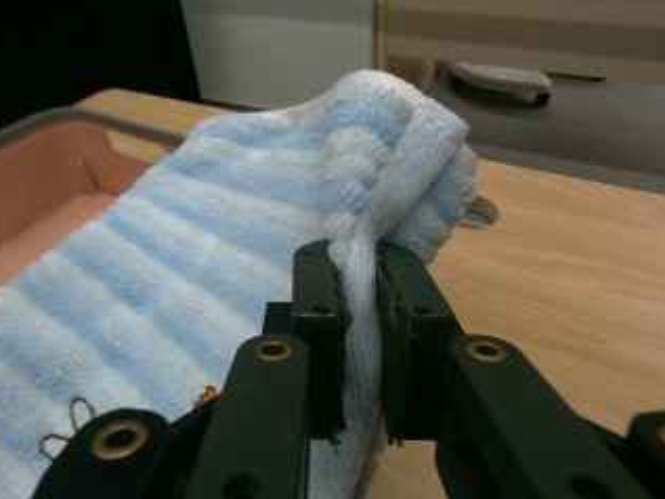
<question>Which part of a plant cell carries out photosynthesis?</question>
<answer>Photosynthesis takes place in the chloroplasts.</answer>
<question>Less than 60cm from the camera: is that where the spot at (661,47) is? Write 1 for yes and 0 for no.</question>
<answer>0</answer>
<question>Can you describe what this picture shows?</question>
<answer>A black gripper is holding the edge of a blue and white striped towel above a light wooden table, with a pinkish-orange bin on the left.</answer>
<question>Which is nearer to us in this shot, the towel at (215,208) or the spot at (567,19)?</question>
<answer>The towel at (215,208).</answer>
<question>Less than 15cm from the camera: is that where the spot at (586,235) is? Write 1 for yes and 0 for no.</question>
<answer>0</answer>
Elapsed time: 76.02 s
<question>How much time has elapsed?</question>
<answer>The elapsed time is 76.02 s.</answer>
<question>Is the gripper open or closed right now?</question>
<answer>The gripper is closed on a fold of cloth.</answer>
